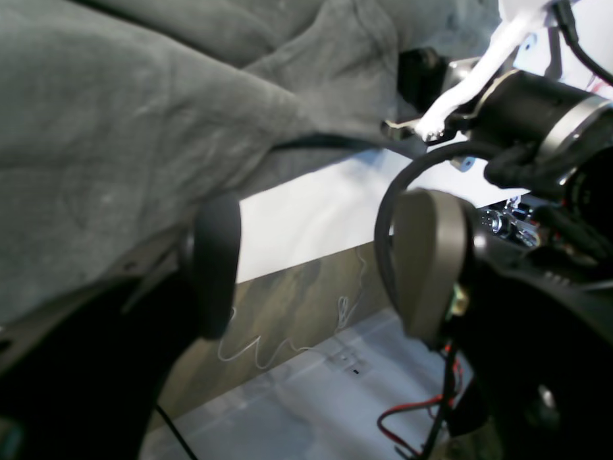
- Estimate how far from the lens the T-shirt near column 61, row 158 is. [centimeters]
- 14.5 cm
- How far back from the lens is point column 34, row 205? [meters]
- 0.149 m
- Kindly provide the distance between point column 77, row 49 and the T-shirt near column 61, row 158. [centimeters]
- 4.1 cm
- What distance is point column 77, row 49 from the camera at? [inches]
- 5.1 in
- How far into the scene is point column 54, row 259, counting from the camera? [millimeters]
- 165 mm
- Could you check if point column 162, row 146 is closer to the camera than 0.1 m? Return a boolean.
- false
